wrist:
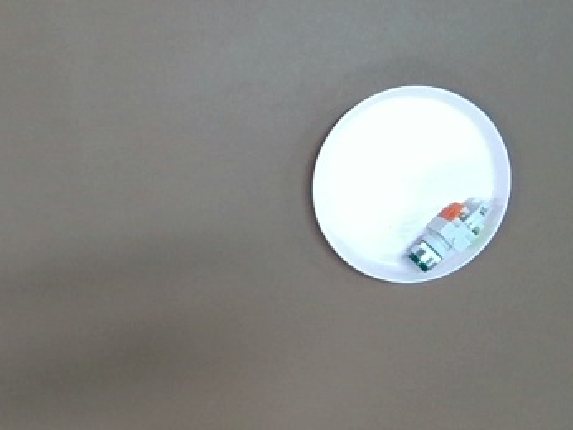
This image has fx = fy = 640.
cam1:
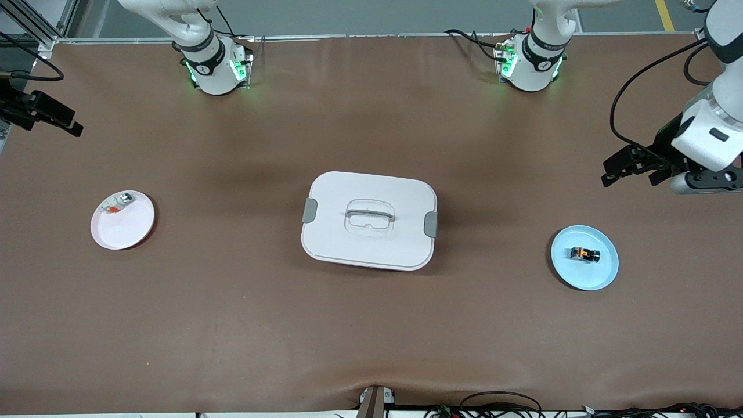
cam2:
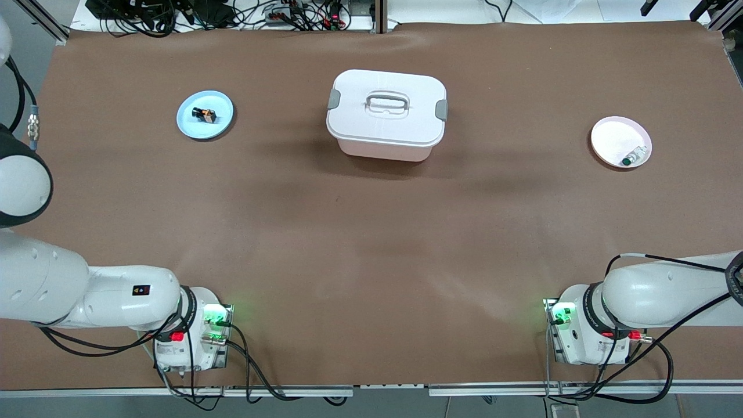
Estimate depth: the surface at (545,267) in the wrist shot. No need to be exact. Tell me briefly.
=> 26 in, roughly.
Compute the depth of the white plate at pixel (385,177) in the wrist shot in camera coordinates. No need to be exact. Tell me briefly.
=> I'd say 25 in.
